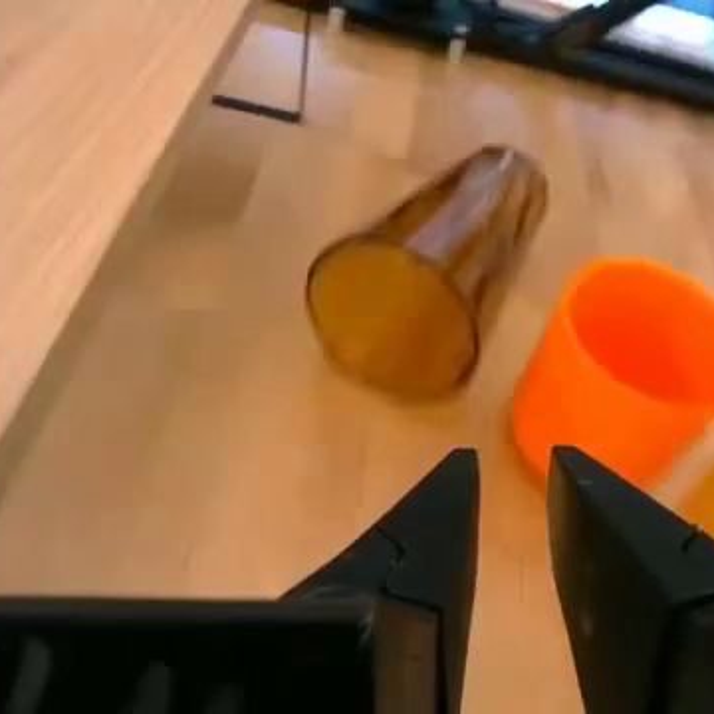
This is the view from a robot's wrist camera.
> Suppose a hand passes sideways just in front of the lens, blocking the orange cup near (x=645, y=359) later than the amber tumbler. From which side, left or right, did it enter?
Left.
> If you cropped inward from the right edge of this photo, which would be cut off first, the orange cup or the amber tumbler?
The orange cup.
